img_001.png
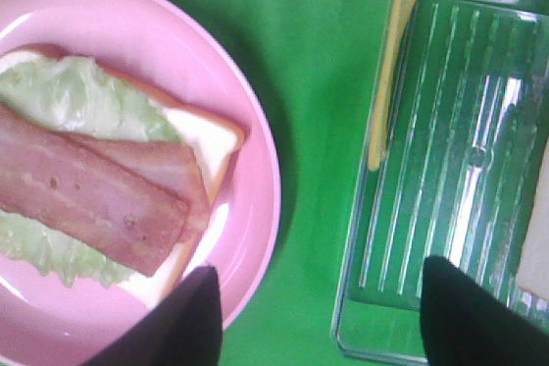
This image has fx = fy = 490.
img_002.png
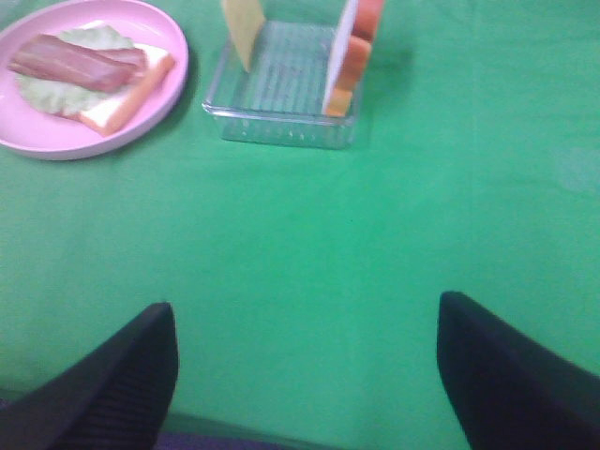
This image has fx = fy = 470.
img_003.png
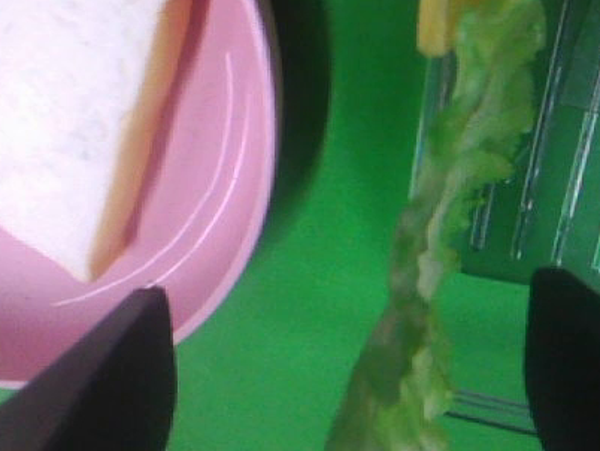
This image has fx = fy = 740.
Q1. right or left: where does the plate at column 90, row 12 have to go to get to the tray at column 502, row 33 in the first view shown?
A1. Right

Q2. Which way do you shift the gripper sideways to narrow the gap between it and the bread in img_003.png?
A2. Left

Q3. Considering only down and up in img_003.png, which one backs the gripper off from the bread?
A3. Down

